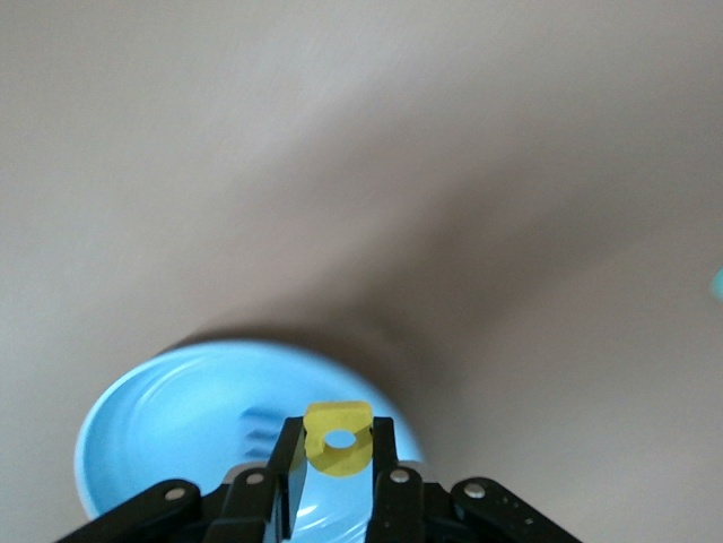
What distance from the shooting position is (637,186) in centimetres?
21.3

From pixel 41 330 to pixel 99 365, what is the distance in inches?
1.43

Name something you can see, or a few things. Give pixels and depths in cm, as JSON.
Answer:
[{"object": "blue plate", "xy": [159, 420], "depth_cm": 25.5}]

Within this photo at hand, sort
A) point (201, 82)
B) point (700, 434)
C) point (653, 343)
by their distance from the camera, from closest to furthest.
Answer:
point (201, 82), point (653, 343), point (700, 434)

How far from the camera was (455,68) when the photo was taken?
0.643ft

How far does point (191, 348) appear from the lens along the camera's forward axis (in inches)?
8.50

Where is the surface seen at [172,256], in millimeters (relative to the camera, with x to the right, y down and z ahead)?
(-100, -11, 227)

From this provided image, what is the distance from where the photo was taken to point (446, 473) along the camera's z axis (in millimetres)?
276

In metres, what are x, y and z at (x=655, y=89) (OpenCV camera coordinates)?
(0.133, -0.085, 0.198)

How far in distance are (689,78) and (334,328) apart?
206mm

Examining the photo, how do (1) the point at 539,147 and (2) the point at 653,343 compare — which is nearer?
(1) the point at 539,147

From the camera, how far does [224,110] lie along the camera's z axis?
0.203 meters

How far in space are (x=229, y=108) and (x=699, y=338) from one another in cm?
27.6

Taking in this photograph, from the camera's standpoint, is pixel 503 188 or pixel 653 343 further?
pixel 653 343

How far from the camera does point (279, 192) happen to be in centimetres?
21.6

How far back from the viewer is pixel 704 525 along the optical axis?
0.948 feet

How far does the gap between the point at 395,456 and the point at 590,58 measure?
188mm

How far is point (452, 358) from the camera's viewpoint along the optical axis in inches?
9.72
